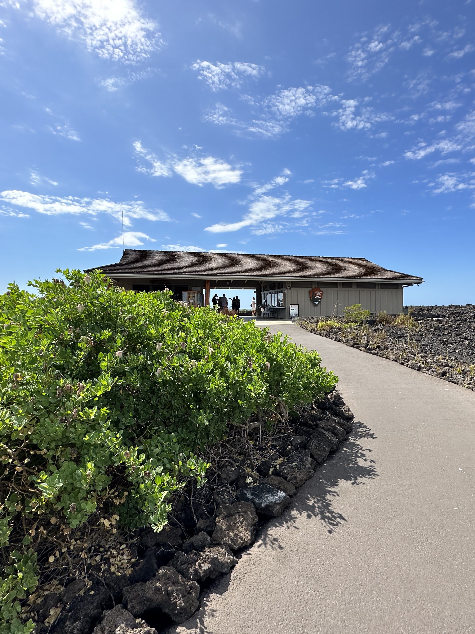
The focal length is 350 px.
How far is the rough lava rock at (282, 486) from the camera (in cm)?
314.1
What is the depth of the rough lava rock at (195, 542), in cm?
243.4
